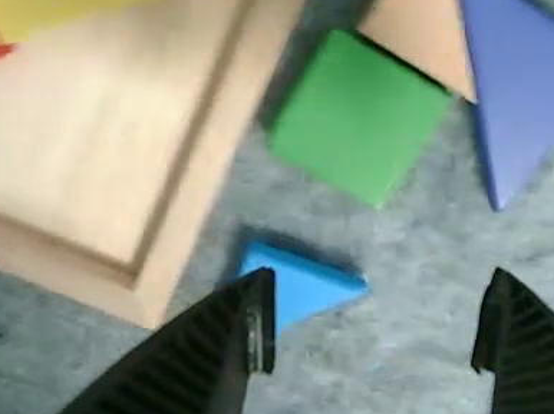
Question: I'd like the distance from the camera to the dark blue triangle at (538, 70). In mm, please.
Answer: Approximately 159 mm.

Question: Before I do anything, I need to know how wide the green square at (356, 121) is. In mm, please.
Answer: Approximately 36 mm.

Question: distance the tan triangle at (414, 17) and the dark blue triangle at (538, 70)
In mm, please.
Answer: Approximately 34 mm.

